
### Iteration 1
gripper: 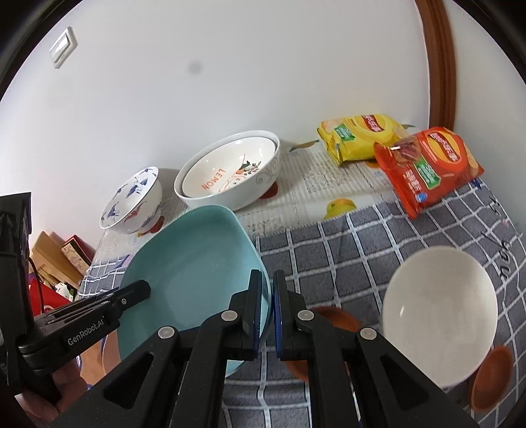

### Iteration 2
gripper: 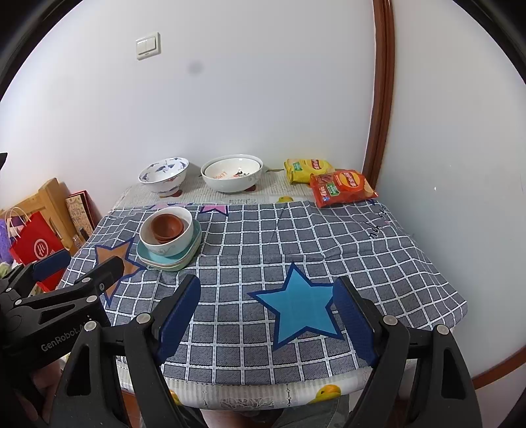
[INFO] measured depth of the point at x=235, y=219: 19.9 inches
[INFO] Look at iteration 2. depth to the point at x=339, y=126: 25.8 inches
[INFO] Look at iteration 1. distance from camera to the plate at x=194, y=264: 6.7 inches
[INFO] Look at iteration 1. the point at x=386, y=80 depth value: 12.0 inches
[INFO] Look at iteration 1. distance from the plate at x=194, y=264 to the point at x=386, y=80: 19.9 inches
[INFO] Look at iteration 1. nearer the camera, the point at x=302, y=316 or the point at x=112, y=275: The point at x=302, y=316
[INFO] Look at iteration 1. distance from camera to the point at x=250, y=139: 14.7 inches
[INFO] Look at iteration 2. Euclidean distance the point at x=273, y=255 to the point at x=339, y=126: 21.9 inches
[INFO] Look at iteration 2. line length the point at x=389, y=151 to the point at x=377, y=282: 20.8 inches
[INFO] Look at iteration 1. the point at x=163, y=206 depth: 16.8 inches
